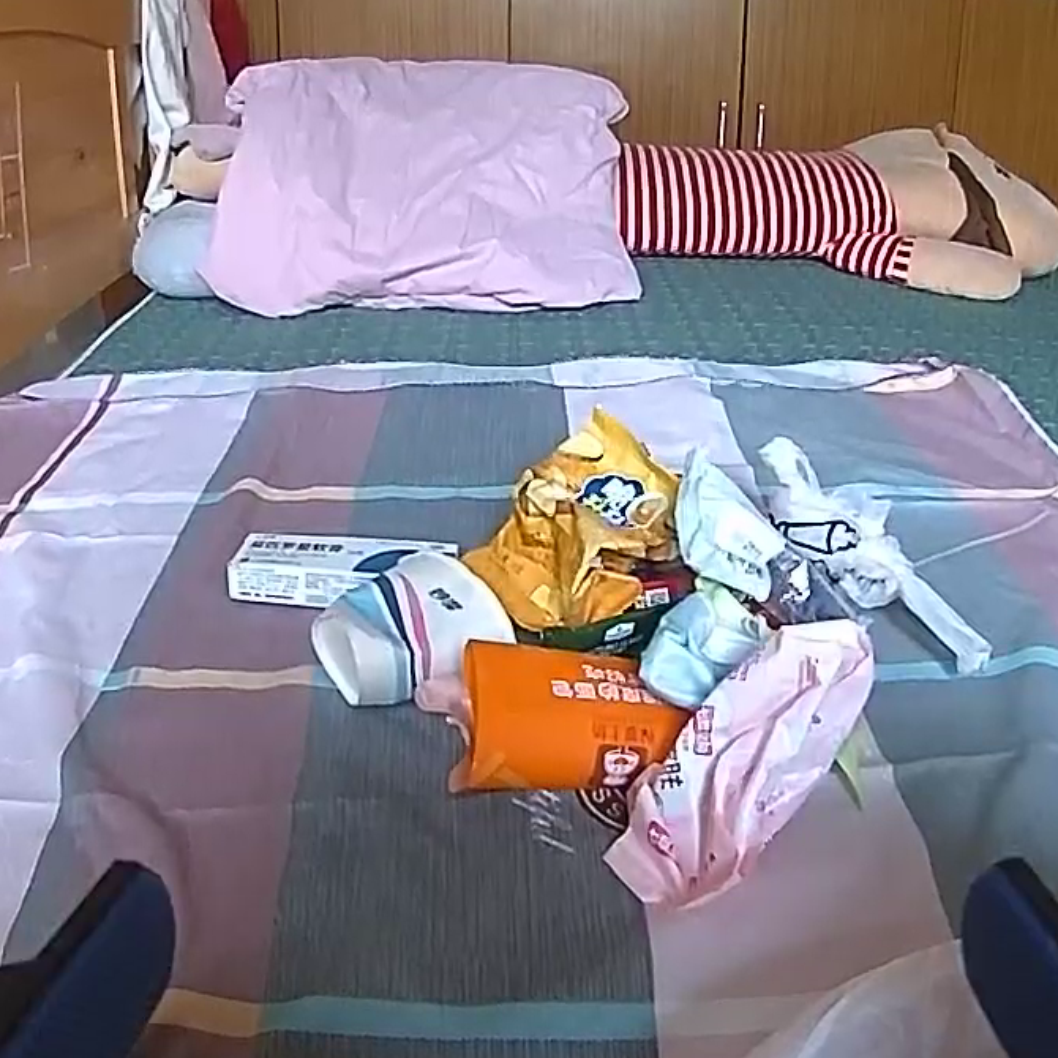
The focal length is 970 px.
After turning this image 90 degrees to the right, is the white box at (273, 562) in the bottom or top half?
top
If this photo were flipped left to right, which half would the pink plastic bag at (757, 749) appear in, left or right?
left
